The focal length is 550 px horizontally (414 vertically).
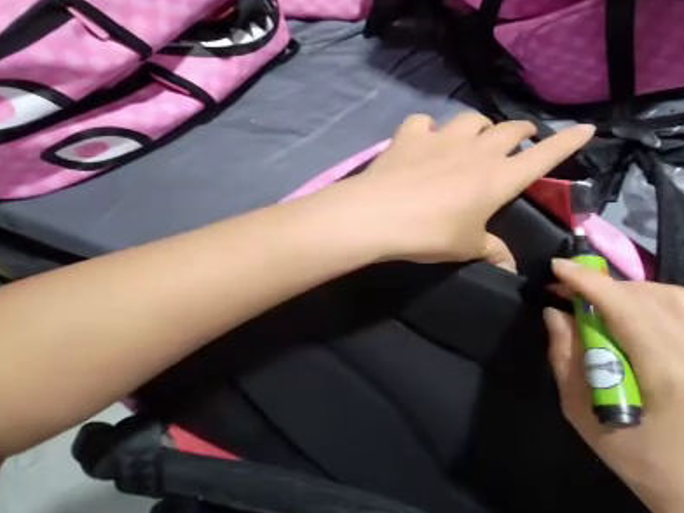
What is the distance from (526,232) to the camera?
0.310m

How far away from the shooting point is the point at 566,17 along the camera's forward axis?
52.9 cm

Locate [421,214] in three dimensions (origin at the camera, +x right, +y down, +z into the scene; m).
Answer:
(0.037, -0.026, 0.242)

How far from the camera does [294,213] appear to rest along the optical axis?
0.772ft

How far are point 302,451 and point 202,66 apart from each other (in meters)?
0.496

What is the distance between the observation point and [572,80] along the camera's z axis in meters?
0.591

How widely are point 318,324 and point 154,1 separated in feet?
1.311

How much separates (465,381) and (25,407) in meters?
0.233

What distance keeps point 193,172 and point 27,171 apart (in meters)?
0.156

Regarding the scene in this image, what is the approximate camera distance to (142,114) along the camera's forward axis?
55.5cm

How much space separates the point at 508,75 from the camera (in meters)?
0.662

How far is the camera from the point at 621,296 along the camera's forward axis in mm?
249

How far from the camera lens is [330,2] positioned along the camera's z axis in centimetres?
74.2

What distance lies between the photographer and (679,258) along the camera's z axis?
289 mm

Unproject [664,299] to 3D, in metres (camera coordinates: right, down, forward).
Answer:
(0.155, 0.026, 0.259)

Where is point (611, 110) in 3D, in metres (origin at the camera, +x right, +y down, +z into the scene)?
(0.313, -0.225, 0.589)
